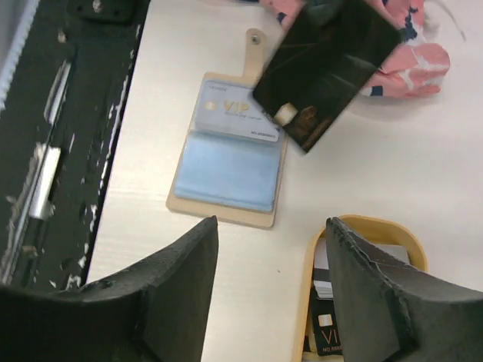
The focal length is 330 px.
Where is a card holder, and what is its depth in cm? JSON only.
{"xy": [229, 169], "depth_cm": 33.0}
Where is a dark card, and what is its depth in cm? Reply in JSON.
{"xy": [340, 40], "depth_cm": 16.9}
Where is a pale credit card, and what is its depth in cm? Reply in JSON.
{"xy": [229, 114], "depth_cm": 34.5}
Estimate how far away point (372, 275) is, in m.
0.083
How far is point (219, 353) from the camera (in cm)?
28.8
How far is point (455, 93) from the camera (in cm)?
39.3
